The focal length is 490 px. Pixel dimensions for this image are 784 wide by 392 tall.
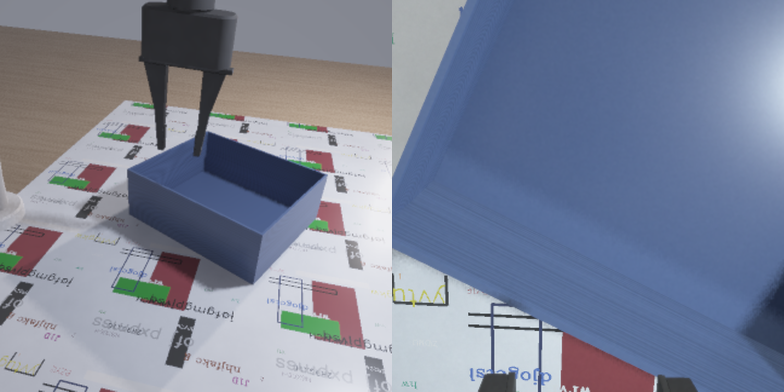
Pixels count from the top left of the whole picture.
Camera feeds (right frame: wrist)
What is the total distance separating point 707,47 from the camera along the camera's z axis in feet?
0.817

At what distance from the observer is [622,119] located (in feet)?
0.845

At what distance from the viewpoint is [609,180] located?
26.7 centimetres

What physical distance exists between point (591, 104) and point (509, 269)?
96 millimetres

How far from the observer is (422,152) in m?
0.195

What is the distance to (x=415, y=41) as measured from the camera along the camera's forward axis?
0.807ft

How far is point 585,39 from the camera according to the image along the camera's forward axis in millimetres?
246

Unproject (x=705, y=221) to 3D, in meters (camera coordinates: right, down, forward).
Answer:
(0.063, 0.014, 0.275)

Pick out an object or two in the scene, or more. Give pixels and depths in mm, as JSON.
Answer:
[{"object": "bin", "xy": [662, 182], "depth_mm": 268}]

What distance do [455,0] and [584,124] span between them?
90 millimetres

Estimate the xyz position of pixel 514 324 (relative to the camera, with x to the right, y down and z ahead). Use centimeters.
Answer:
(-4.4, 7.7, 29.4)

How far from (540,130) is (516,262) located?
0.073 meters

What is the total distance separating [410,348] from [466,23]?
215 mm

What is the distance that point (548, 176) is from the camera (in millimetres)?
265

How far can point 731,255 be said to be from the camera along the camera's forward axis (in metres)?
0.281
